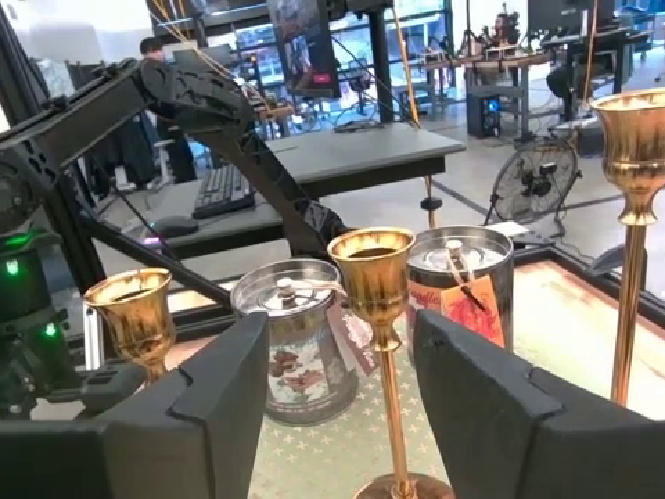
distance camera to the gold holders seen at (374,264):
16.6cm.
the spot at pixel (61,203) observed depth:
60.0cm.
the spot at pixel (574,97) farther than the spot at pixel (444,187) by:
60.9cm.
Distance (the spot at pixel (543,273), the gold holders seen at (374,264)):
66.8cm.
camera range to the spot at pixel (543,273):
74.8cm.
